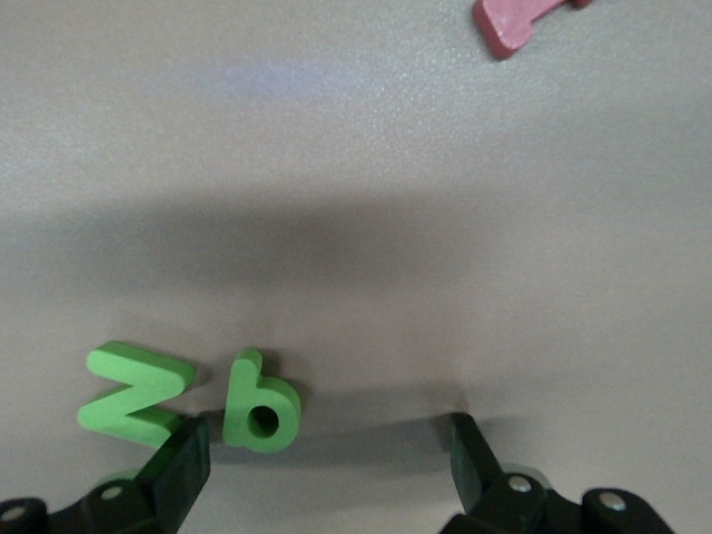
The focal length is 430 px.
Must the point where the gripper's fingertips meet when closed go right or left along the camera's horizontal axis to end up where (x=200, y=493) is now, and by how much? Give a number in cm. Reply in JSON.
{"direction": "left", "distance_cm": 4.6}

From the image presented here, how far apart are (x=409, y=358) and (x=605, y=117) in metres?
0.091

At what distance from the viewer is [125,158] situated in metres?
0.126

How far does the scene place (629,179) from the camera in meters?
0.124

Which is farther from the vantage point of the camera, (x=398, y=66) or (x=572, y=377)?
(x=572, y=377)

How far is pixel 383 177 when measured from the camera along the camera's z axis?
12.5cm

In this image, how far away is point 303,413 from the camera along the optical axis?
0.145 m

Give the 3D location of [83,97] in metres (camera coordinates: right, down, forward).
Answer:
(-0.078, -0.049, 0.122)

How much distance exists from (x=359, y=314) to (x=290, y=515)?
8.2 centimetres

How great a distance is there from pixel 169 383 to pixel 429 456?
0.295 feet

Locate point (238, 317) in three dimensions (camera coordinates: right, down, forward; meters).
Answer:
(-0.038, 0.016, 0.137)

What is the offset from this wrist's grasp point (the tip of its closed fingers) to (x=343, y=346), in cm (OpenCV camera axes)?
(0.6, -3.5, -2.5)

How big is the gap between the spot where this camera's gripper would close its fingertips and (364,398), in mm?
29

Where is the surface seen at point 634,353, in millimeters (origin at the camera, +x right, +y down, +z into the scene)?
(89, 27, 137)

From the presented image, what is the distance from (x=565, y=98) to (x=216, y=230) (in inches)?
4.23

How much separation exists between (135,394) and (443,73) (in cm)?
13.4

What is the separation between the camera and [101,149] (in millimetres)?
125

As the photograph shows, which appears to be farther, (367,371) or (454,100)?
(367,371)

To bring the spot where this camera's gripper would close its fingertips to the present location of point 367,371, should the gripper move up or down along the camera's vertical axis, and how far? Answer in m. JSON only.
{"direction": "up", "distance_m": 0.026}

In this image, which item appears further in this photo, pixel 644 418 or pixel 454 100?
pixel 644 418

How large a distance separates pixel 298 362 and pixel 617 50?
12.9 cm

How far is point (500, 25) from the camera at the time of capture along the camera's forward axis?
0.108m

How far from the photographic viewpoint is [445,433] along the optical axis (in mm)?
145

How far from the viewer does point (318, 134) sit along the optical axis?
12.3 centimetres

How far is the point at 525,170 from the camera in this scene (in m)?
0.124
